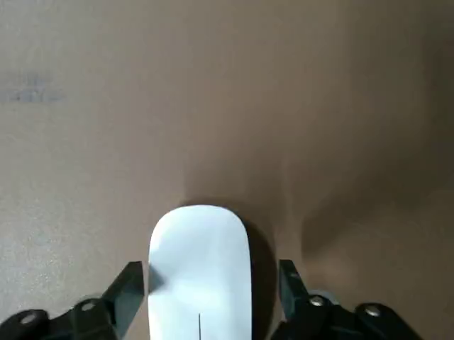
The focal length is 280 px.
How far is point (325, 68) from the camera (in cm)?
16.3
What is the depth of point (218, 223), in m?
0.15
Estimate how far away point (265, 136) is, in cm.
16.5
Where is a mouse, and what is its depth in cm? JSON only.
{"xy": [199, 258], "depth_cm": 14.9}
